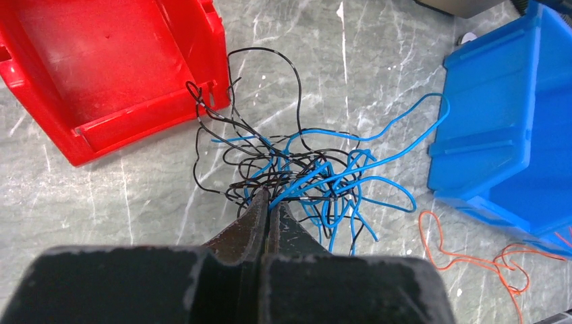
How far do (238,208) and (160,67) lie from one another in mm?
139

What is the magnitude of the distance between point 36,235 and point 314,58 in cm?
28.9

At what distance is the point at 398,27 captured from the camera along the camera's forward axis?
38.0cm

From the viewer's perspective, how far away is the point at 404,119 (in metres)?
0.367

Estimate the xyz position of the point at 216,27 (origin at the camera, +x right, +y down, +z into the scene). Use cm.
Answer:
(-4.5, -9.0, 19.0)

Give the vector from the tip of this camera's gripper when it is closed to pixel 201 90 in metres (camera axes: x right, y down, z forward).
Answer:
(-0.056, -0.072, 0.067)

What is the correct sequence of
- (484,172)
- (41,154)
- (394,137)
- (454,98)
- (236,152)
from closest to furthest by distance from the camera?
(41,154)
(236,152)
(484,172)
(394,137)
(454,98)

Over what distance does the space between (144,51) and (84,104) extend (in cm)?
6.4

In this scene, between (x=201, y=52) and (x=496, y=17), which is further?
(x=496, y=17)

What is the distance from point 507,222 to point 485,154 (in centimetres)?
11.2

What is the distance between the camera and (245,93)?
0.914 ft

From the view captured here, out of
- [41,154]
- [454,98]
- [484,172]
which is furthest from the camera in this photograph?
[454,98]

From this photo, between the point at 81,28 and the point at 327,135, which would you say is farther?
the point at 327,135

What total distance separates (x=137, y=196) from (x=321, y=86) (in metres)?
0.210

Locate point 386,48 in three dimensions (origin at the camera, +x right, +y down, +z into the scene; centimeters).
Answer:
(12.8, -14.5, 36.6)

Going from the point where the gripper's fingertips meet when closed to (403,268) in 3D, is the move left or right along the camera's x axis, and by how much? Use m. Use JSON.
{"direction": "right", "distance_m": 0.019}

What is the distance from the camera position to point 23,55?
0.526 feet

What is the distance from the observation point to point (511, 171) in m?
0.280

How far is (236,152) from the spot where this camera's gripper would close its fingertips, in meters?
0.129

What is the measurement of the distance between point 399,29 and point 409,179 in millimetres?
198

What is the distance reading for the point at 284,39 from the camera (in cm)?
30.3

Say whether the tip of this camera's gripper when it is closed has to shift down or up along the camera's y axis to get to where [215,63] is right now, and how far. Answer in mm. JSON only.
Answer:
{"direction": "up", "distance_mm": 89}

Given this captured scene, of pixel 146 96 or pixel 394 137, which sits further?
pixel 394 137

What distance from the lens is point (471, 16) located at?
419 mm

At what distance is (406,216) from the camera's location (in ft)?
1.156

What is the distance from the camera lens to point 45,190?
206 millimetres

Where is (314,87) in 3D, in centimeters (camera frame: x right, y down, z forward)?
(3.2, -8.2, 31.3)
